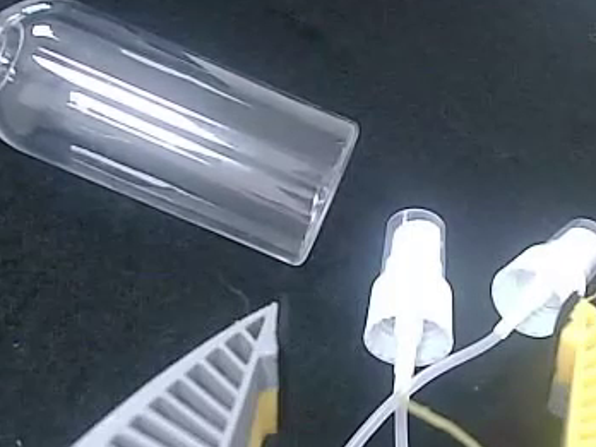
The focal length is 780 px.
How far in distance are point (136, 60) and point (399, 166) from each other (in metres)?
0.101

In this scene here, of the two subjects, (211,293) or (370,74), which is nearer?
(211,293)

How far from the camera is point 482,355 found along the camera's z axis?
0.227 metres

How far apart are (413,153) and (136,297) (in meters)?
0.114

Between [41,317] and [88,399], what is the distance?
0.026 meters

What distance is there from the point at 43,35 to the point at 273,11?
0.120m

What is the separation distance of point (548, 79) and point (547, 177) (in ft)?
0.202

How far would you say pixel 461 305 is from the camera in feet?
0.778

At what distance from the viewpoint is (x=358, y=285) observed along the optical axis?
0.764 feet

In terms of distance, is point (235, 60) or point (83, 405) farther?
point (235, 60)

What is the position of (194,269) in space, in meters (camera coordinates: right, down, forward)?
(-0.029, 0.013, 0.224)

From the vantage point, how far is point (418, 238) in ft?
0.733

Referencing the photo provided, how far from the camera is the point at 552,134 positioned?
0.302 meters

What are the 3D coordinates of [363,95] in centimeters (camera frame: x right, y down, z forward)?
(2.5, -4.8, 29.0)

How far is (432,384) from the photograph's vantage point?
217 mm

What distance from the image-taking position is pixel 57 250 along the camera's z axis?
218 mm

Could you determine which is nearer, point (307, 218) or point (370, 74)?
point (307, 218)

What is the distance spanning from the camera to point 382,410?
0.679 feet

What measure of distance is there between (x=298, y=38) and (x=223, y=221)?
0.112m

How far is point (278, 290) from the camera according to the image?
0.225m

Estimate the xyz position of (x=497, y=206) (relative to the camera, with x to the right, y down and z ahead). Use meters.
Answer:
(0.070, -0.006, 0.269)
